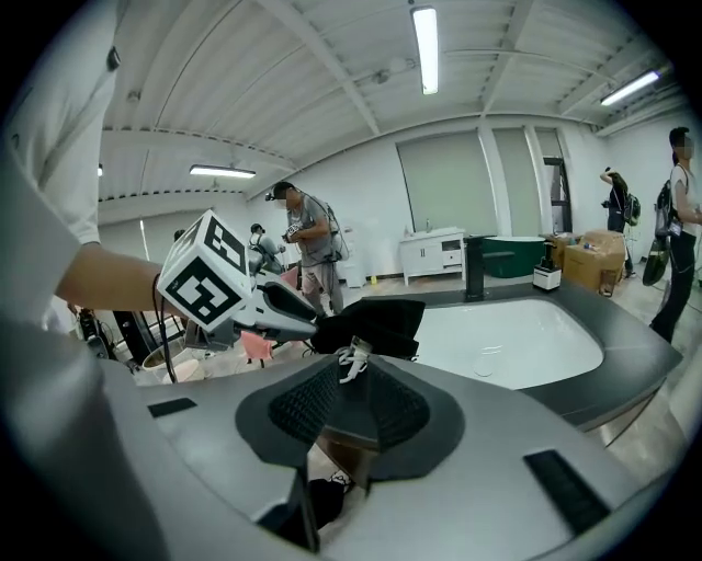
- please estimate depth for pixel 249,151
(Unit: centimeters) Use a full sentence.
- Pixel 249,151 is at a depth of 217.1 centimeters.
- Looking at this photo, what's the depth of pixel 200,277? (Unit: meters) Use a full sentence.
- In camera coordinates, pixel 200,277 has a depth of 0.104 meters.
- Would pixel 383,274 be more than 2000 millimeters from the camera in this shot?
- yes
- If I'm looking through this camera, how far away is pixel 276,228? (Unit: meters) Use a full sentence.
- The camera is separated from pixel 276,228 by 3.970 meters.
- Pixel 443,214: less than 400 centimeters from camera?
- yes
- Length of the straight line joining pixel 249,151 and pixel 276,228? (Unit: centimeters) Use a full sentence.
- The actual distance between pixel 249,151 and pixel 276,228 is close to 202.4 centimeters.
